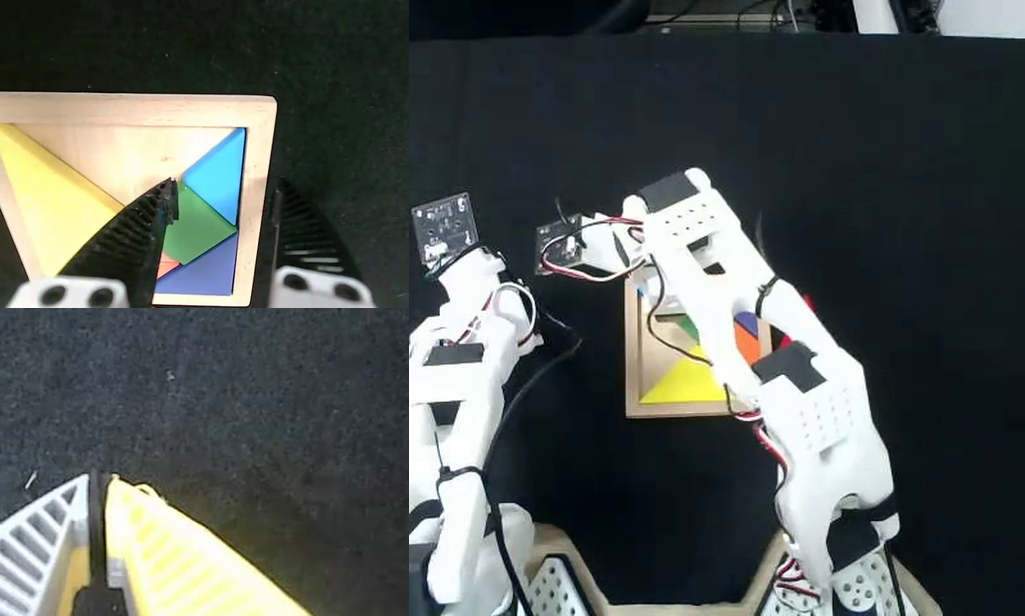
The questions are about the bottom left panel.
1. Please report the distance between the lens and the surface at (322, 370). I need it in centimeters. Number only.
17.2
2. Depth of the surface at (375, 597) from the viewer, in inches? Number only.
6.6
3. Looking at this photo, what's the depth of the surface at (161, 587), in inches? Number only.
4.2
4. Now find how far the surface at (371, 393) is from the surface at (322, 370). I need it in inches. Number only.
0.5
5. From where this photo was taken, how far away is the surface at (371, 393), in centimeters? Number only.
17.5
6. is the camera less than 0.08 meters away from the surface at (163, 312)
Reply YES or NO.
NO.
